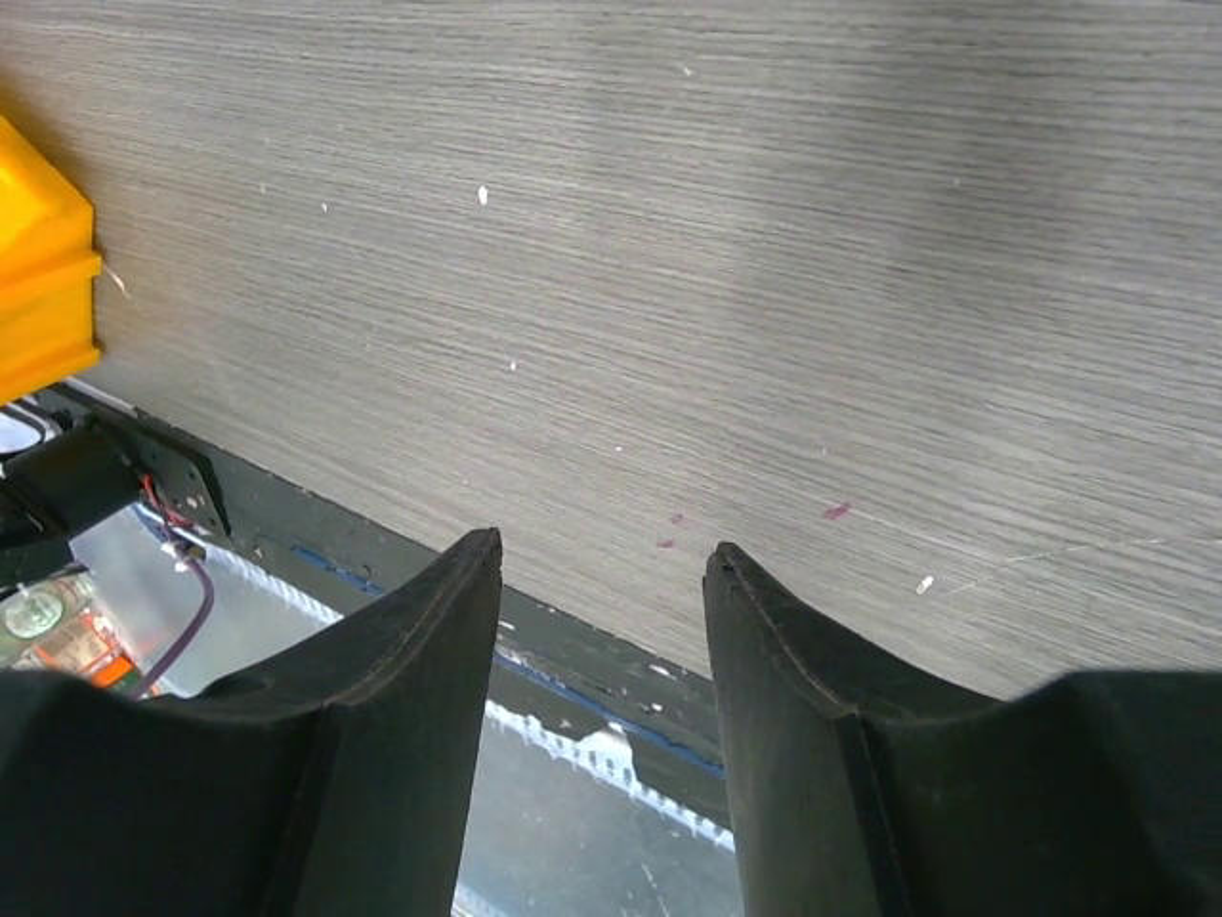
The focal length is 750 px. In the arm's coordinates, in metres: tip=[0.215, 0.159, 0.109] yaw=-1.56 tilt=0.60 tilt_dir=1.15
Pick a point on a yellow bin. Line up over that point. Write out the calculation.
Yellow bin: at (48, 258)
Where the gripper would land: (779, 354)
Error right in the image ≈ -0.364 m
Error up in the image ≈ -0.036 m (measured parallel to the ground, though from here the point appears above the landing spot)
Image right, in the arm's axes = (cos(yaw), sin(yaw)) = (cos(-1.56), sin(-1.56)) = (0.011, -1.000)
Image up, in the arm's axes = (-sin(yaw), cos(yaw)) = (1.000, 0.011)
Move = error right × image right + error up × image up = -0.364 × (0.011, -1.000) + (-0.036) × (1.000, 0.011) = (-0.040, 0.364) m
New position = tip + move = (0.215, 0.159) + (-0.040, 0.364) = (0.175, 0.523) m
Length of the move = √((-0.040)² + 0.364²) = 0.366 m
Already lined up (within 0.02 m)? 0.366 ≥ 0.02, so no
